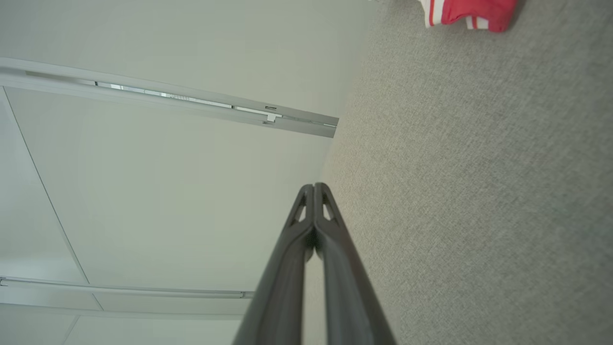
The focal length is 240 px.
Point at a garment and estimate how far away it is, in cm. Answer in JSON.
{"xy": [488, 13], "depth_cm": 13.7}
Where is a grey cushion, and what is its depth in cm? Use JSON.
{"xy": [469, 168], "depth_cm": 15.5}
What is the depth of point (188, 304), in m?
1.24
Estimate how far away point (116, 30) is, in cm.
56.7
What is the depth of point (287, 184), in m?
0.90
